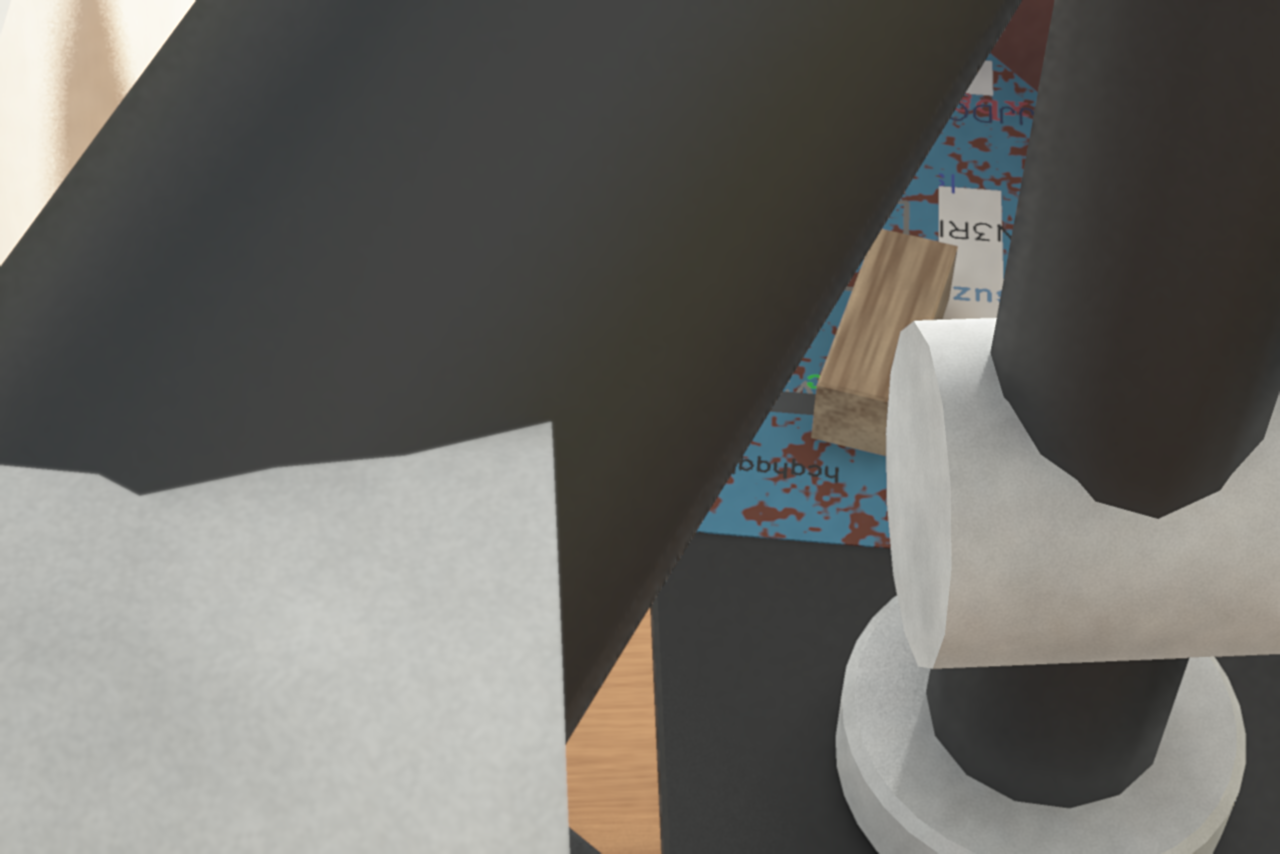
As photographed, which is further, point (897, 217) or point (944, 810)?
point (897, 217)

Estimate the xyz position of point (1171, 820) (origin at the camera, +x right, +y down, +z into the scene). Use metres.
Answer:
(0.177, 0.131, 0.681)

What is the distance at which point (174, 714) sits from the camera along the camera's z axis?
173 millimetres

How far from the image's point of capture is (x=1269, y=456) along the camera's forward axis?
57.7cm

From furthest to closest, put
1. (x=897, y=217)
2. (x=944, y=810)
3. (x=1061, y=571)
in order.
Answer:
(x=897, y=217) > (x=944, y=810) > (x=1061, y=571)

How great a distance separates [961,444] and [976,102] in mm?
458

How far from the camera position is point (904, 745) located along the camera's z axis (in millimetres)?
700

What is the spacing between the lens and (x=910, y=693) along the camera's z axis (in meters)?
0.715

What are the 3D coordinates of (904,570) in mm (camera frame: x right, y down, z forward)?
(84, 45, 650)

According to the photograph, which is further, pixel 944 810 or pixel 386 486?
pixel 944 810

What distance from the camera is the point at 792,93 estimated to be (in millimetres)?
213

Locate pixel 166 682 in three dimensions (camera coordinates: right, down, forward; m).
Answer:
(-0.040, 0.022, 0.174)

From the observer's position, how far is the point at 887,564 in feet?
2.623

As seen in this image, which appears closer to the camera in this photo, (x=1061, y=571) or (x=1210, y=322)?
(x=1210, y=322)

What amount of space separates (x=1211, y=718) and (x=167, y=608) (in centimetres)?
58.7

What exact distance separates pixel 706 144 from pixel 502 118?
0.022 m

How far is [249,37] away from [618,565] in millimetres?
66

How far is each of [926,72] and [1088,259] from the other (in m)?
0.305

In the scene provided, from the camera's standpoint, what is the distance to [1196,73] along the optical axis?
47.0 cm

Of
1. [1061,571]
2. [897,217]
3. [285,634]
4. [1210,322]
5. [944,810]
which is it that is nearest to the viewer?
[285,634]

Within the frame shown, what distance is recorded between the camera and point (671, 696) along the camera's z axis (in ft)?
2.479

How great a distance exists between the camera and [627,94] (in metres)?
0.203

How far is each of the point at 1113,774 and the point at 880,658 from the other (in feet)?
0.304
